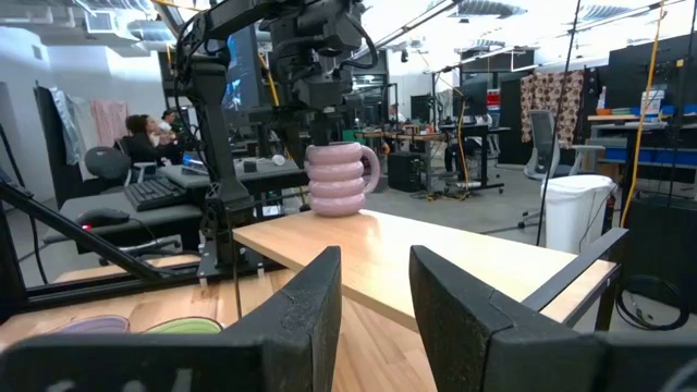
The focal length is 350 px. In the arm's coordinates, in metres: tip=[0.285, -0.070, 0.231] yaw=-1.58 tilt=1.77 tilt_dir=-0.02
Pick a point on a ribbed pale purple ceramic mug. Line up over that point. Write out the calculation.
Ribbed pale purple ceramic mug: at (340, 179)
Going straight down, the gripper lands: below the image
Error right in the image ≈ -0.021 m
Error up in the image ≈ 0.410 m
Image right, in the arm's axes = (cos(yaw), sin(yaw)) = (cos(-1.58), sin(-1.58)) = (-0.009, -1.000)
Image up, in the arm's axes = (-sin(yaw), cos(yaw)) = (1.000, -0.009)
Move = error right × image right + error up × image up = -0.021 × (-0.009, -1.000) + 0.410 × (1.000, -0.009) = (0.410, 0.017) m
New position = tip + move = (0.285, -0.070) + (0.410, 0.017) = (0.695, -0.053) m
Distance to move = √(0.410² + 0.017²) = 0.410 m
Lined up before moving (within 0.02 m)? 0.410 ≥ 0.02, so no
